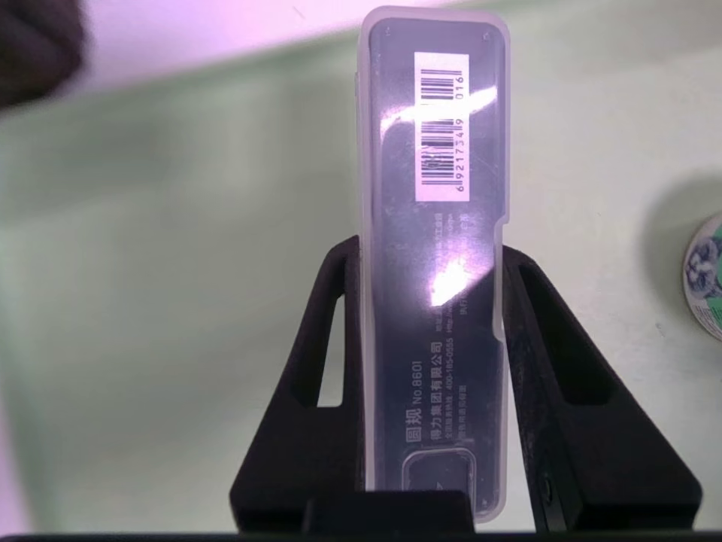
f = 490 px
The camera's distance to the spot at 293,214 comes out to 21 centimeters.
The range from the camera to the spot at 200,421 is 21 centimeters.
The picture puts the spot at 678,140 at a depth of 20 centimeters.
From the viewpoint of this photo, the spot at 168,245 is 21 centimeters away.
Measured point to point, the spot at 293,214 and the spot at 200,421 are 10 centimeters apart.
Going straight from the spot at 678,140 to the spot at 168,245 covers 22 centimeters.
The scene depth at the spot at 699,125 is 20 centimeters.
